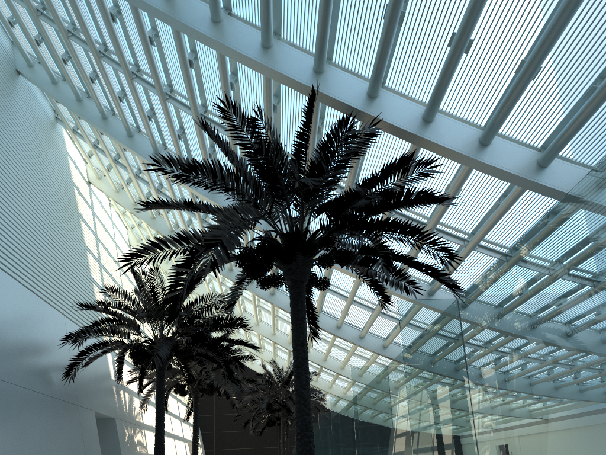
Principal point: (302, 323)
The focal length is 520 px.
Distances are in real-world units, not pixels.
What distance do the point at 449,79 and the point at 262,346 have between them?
25636mm

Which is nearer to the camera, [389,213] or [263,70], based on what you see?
[263,70]

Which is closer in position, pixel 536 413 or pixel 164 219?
pixel 536 413

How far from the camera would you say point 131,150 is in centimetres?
1467

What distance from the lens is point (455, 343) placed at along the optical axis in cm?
419

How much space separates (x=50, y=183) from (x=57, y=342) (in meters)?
5.65

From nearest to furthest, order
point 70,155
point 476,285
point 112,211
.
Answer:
point 476,285 < point 70,155 < point 112,211

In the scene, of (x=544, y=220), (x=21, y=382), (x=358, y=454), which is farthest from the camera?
(x=21, y=382)

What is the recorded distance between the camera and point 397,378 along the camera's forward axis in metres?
6.48

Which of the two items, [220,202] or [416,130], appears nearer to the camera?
[416,130]

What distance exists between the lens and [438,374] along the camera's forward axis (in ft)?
13.5

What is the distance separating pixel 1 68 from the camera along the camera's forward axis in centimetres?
1393

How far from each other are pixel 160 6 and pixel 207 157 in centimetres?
459

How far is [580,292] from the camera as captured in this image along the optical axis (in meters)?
2.59

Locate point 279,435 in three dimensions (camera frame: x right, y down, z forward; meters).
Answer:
(-1.57, 7.31, 33.84)

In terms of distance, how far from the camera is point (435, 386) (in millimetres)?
4081

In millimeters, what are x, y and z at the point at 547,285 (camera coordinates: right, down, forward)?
(1369, -214, 2888)

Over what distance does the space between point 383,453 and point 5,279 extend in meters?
8.86

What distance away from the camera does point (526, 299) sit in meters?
3.13

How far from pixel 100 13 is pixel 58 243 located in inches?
274

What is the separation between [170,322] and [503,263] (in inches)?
249

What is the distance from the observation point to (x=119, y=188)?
21.0 metres

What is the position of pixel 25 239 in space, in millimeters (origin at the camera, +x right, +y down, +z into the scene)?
(-6790, -2064, 12609)
